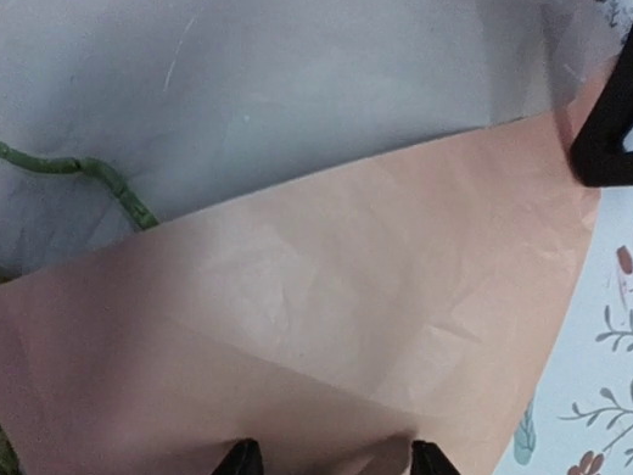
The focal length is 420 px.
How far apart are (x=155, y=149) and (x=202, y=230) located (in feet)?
0.10

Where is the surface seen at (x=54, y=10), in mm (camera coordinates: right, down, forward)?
(-101, -87, 121)

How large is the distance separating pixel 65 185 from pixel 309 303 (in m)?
0.09

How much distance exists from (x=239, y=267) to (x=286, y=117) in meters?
0.05

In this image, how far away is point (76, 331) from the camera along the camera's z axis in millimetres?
101

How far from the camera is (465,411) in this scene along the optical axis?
11.1cm

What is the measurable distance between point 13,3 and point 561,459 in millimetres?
273

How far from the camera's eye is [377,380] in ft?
0.35

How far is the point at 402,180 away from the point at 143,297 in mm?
79

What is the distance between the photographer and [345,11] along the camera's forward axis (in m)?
0.12

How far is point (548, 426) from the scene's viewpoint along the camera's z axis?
113mm

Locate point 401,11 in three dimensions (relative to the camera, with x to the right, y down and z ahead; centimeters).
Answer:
(2.8, -7.7, 12.5)

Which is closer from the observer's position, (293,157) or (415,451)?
(415,451)

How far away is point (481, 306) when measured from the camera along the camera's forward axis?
0.11 meters

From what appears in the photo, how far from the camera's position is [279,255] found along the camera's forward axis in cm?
10.9

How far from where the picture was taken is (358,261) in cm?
11.1

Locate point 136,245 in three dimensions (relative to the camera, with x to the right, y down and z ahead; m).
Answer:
(-0.049, 0.002, 0.107)

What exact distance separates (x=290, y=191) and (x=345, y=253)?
0.074 ft

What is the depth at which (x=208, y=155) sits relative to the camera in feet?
0.39

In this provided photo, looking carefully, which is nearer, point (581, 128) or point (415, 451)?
point (415, 451)
